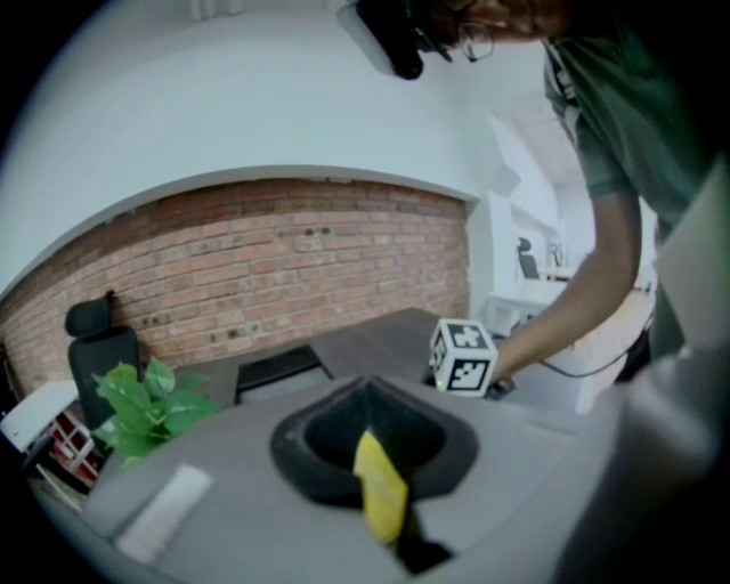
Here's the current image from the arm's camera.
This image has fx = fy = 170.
Question: Give a pixel on the brick wall, and its distance along the optical axis in centimetres.
Answer: (285, 268), 65.1 centimetres

Question: Is the spot at (350, 151) more in the foreground than the spot at (261, 365)? (yes/no)
Answer: no

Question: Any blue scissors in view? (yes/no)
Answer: no

Question: Of the spot at (273, 225) and the spot at (350, 205), which is a longer way from the camera?
Answer: Probably the spot at (350, 205).

